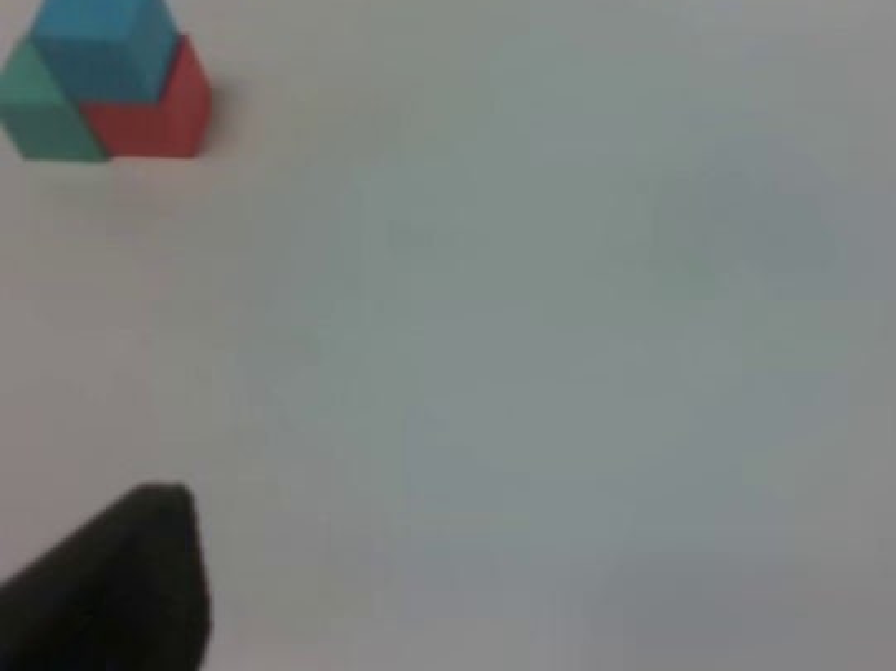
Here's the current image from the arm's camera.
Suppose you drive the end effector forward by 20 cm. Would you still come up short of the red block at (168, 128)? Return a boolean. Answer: true
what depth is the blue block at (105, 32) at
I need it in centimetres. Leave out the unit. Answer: 41.7
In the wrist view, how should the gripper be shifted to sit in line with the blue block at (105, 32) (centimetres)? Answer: left by 16.8, up by 0.5
